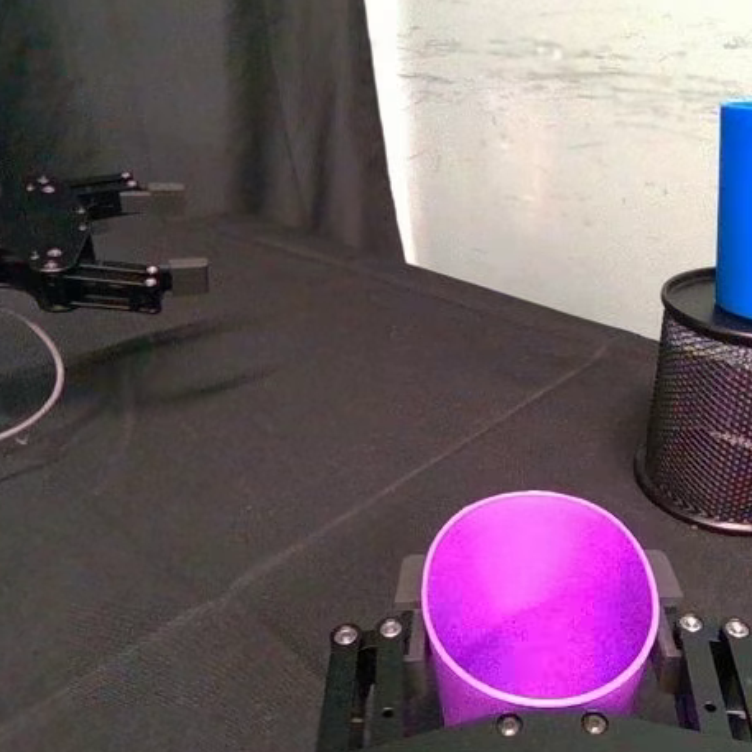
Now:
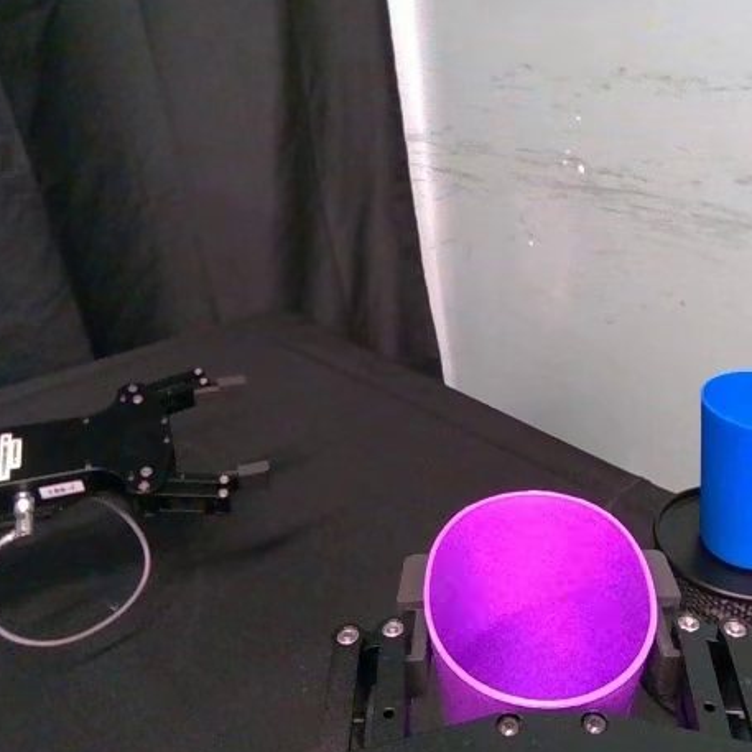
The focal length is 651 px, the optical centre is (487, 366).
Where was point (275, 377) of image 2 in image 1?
[227, 261]
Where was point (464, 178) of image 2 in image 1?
[433, 82]
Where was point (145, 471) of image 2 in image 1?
[53, 252]
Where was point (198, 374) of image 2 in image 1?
[125, 177]
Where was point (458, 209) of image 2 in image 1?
[426, 118]
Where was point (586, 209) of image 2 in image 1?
[563, 100]
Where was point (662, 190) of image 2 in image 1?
[644, 67]
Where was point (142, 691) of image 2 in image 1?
[53, 513]
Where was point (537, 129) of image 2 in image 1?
[510, 15]
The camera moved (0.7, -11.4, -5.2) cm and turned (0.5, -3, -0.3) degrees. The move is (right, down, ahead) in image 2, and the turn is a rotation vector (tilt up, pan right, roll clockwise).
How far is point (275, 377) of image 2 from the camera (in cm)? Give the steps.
In image 1: (227, 261)
Lens distortion: small
Corrected for the turn = (227, 261) rotated by (-0.5, 3, 0.3) degrees = (267, 268)
Shift in y = 268 − 377 = -109 px
Pixels from centre = 268 − 366 = -98 px
Depth = (focal length × move down − pixels from centre × move ahead) ÷ shift = (651 × (-11.4) − (-98) × (-5.2)) ÷ (-109) = (-7421.4 − 509.6) ÷ (-109) = -7931 ÷ (-109) = 72.8 cm
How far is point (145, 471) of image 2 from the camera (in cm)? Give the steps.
In image 1: (53, 252)
Lens distortion: small
Corrected for the turn = (53, 252) rotated by (-0.5, 3, 0.3) degrees = (102, 259)
Shift in y = 259 − 471 = -212 px
Pixels from centre = 259 − 366 = -107 px
Depth = (focal length × move down − pixels from centre × move ahead) ÷ shift = (651 × (-11.4) − (-107) × (-5.2)) ÷ (-212) = (-7421.4 − 556.4) ÷ (-212) = -7977.8 ÷ (-212) = 37.6 cm
